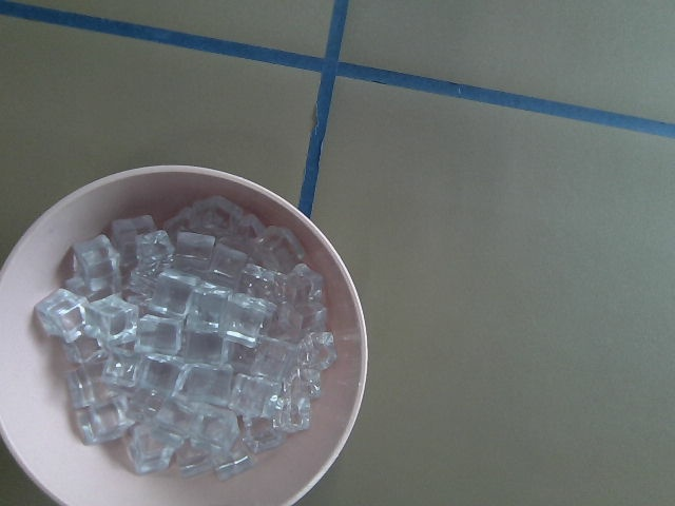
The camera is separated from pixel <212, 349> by 0.300 meters.
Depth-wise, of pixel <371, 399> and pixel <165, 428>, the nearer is pixel <165, 428>.
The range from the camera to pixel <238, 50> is 0.348 meters.
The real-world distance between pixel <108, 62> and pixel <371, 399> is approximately 0.307 meters.
